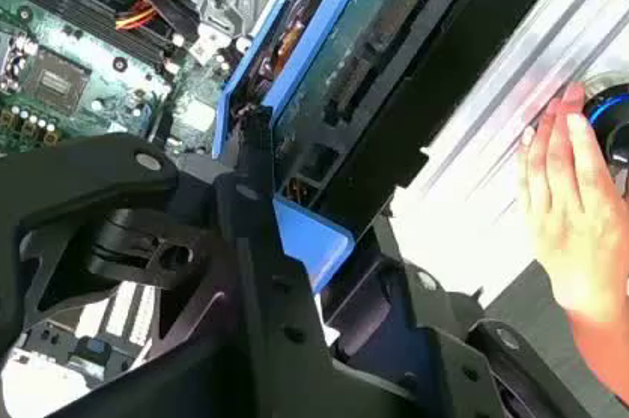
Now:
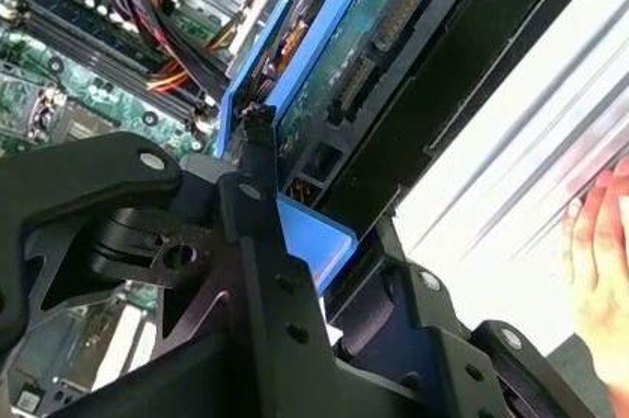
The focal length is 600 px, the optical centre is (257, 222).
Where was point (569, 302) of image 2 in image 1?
[529, 231]
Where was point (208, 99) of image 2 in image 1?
[176, 40]
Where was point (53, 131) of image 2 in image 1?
[25, 81]
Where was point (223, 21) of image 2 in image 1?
out of view
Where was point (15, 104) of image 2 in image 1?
out of view
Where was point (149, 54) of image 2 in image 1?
out of view
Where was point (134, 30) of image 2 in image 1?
out of view
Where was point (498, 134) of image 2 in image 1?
hidden
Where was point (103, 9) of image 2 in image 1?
out of view
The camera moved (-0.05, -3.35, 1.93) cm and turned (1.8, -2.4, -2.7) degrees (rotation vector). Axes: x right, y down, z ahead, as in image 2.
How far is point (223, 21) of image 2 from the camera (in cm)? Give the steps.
In image 1: out of view, so can't triangulate
Estimated depth ≈ 40.8 cm
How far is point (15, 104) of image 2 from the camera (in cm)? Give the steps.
In image 1: out of view, so can't triangulate
Estimated depth ≈ 43.8 cm
